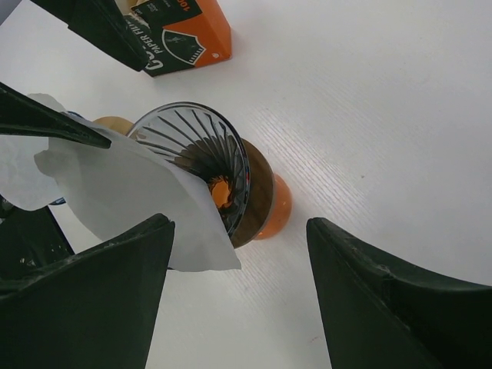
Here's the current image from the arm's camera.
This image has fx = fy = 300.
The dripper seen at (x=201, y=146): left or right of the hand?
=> Left.
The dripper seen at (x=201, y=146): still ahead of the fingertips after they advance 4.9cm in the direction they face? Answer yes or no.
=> yes
